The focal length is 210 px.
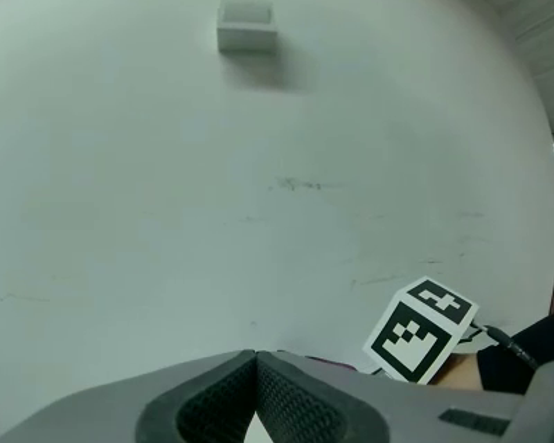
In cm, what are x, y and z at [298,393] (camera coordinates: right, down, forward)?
(1.0, 6.5, 6.4)

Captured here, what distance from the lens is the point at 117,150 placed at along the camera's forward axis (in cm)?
23.6

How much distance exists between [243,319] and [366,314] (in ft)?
0.651

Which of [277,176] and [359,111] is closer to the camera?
[277,176]

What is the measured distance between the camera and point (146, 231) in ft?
0.785

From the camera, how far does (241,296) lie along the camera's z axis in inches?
10.35

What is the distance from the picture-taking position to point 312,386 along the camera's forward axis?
6.5 centimetres

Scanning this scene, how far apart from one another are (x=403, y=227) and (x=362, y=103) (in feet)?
0.722

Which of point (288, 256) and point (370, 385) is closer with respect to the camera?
point (370, 385)

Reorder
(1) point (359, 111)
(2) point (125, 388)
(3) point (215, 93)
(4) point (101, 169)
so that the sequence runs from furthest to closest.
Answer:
(1) point (359, 111), (3) point (215, 93), (4) point (101, 169), (2) point (125, 388)

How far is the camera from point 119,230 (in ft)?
0.756

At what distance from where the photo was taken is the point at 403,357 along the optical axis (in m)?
0.144

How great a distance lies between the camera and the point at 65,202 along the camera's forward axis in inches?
8.32

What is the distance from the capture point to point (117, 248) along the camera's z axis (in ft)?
0.746

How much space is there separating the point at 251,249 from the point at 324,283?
0.387ft

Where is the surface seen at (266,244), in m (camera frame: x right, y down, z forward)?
(-0.014, 0.030, 0.276)

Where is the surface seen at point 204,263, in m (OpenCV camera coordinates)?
(-0.094, 0.054, 0.255)

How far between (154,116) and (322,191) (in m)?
0.259

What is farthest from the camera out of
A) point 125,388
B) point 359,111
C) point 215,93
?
point 359,111

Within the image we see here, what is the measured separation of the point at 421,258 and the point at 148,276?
444 mm

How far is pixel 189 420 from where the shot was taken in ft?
0.155

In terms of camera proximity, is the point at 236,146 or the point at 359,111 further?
the point at 359,111

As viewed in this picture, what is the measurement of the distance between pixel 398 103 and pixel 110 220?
0.515 meters
